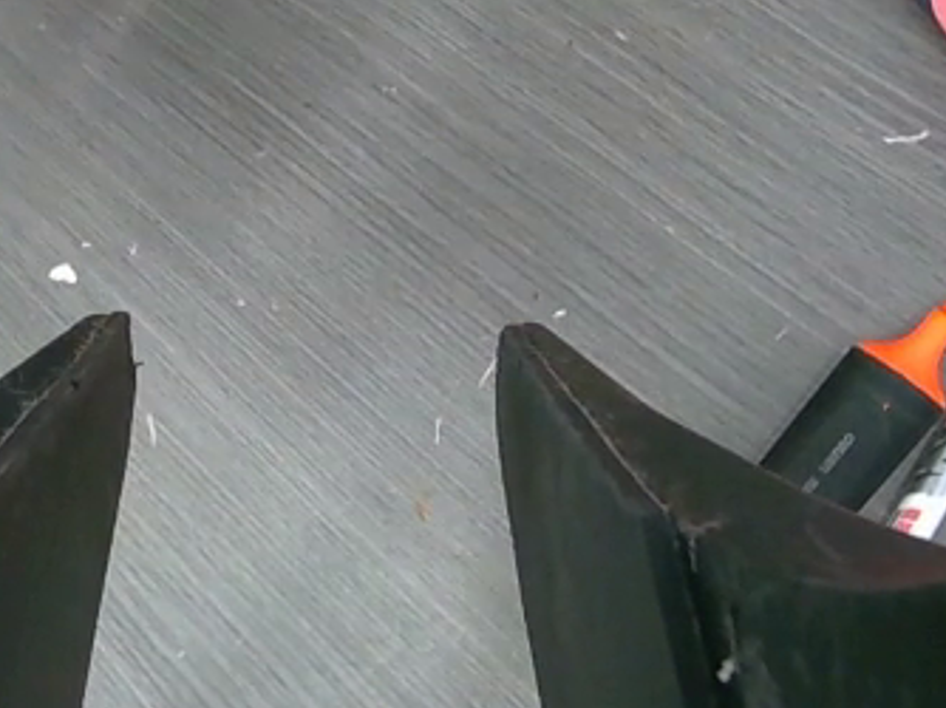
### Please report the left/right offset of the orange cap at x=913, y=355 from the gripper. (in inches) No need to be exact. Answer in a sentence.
The left/right displacement of the orange cap at x=913, y=355 relative to the tool tip is 6 in right.

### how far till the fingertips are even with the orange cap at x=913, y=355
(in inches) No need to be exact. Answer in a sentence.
Moving straight along its axis, the tool tip reaches the level of the orange cap at x=913, y=355 after 3 in.

